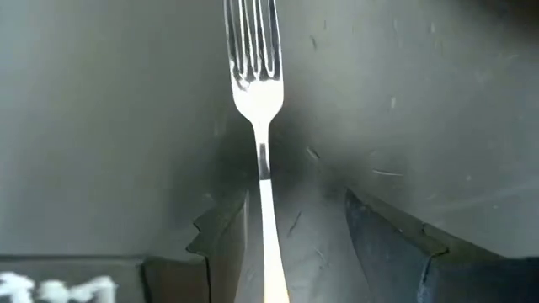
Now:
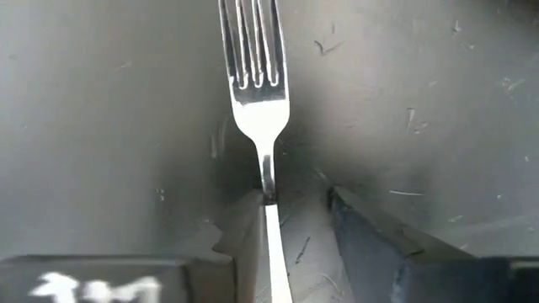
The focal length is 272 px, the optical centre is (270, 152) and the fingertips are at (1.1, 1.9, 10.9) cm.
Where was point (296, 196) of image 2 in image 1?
[288, 175]
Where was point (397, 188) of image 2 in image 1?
[379, 168]
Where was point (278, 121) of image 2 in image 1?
[273, 102]
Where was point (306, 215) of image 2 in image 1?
[298, 192]
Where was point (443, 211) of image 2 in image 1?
[420, 190]
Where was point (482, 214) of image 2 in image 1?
[455, 193]
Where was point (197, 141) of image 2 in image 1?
[199, 129]
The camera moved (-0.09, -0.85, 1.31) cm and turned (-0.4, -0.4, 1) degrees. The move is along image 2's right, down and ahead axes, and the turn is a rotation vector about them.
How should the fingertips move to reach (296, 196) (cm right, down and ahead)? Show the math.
Same point in image 1: (288, 175)
Lens distortion: small
With the camera's turn undone = (288, 175) rotated by (0.4, 0.4, -1) degrees = (290, 173)
Parallax in y = 173 - 196 = -23 px
Pixels from centre = 173 - 152 = 21 px
Depth = (focal length * move down - pixels from centre * move ahead) / parallax = (272 * (-0.85) - 21 * 1.31) / (-23) = (-231.2 - 27.51) / (-23) = -258.71 / (-23) = 11.2 cm
Right of the camera = (x - centre x) * depth / focal length = (296 - 270) * 11.2 / 272 = 1.1 cm
Down from the camera = (y - centre y) * depth / focal length = (196 - 152) * 11.2 / 272 = 1.8 cm
From the fingertips = (right, down, depth) - fingertips = (1.1, 1.8, 11.2) - (1.1, 1.9, 10.9) = (0.0, -0.1, 0.3) cm
Between the fingers? yes
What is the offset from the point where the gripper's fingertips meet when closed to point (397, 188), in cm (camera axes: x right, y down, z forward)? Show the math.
Same point in image 1: (379, 168)
Lens distortion: small
With the camera's turn undone = (379, 168) rotated by (0.4, 0.4, -1) degrees = (381, 164)
Parallax in y = 164 - 188 = -24 px
Pixels from centre = 164 - 152 = 12 px
Depth = (focal length * move down - pixels from centre * move ahead) / parallax = (272 * (-0.85) - 12 * 1.31) / (-24) = (-231.2 - 15.72) / (-24) = -246.92 / (-24) = 10.3 cm
Right of the camera = (x - centre x) * depth / focal length = (397 - 270) * 10.3 / 272 = 4.8 cm
Down from the camera = (y - centre y) * depth / focal length = (188 - 152) * 10.3 / 272 = 1.4 cm
From the fingertips = (right, down, depth) - fingertips = (4.8, 1.4, 10.3) - (1.1, 1.9, 10.9) = (3.7, -0.5, -0.6) cm
Between the fingers? maybe
